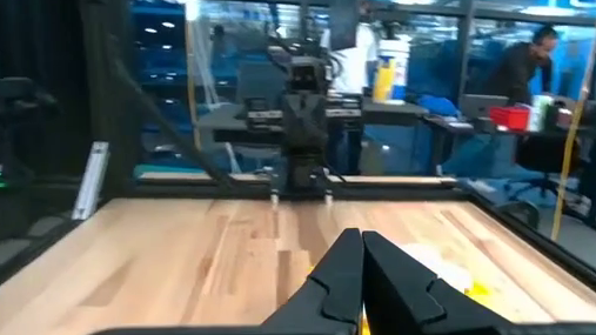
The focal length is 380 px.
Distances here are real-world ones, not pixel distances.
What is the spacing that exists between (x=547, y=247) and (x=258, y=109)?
19.81 inches

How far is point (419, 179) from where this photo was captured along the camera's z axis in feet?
3.003

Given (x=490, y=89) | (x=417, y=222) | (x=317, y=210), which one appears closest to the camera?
(x=417, y=222)

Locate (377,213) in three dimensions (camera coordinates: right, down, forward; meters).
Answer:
(0.151, 0.086, 0.707)

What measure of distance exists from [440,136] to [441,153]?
13.0 cm

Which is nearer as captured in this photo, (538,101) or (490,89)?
(538,101)

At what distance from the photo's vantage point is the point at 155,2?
11.142 feet

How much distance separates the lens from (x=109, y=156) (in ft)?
2.360

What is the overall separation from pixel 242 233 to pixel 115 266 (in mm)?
183

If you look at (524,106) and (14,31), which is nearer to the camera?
(14,31)

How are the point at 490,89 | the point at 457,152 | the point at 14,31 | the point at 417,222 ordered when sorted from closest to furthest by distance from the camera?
the point at 417,222 < the point at 14,31 < the point at 490,89 < the point at 457,152

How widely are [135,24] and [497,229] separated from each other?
3.580 meters

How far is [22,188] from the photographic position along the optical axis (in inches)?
29.87

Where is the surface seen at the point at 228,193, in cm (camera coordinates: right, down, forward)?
(-13.6, 5.2, 77.3)

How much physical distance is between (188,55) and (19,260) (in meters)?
3.226

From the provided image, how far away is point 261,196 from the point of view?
2.526 feet

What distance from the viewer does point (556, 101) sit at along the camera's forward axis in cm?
238.3

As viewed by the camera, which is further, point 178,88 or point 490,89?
point 178,88

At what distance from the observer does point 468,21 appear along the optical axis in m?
3.427

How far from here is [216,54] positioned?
11.318 ft

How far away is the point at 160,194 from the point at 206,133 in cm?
52.0

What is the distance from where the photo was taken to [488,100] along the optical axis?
2467mm

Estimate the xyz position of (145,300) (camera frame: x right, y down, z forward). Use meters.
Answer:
(-0.169, 0.148, 0.433)
